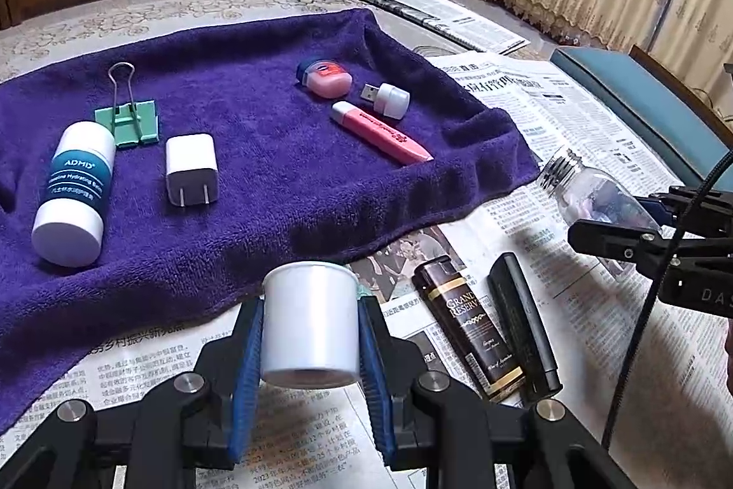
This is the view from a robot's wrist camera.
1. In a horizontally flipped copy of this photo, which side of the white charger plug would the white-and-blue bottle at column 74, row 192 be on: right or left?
Right
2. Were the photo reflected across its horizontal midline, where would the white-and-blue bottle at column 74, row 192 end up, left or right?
Left
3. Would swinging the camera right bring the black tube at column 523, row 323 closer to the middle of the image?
Yes
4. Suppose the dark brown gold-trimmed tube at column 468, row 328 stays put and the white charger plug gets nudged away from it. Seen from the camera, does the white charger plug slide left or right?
Left
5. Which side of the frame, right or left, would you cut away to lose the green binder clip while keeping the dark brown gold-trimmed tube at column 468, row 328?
Left
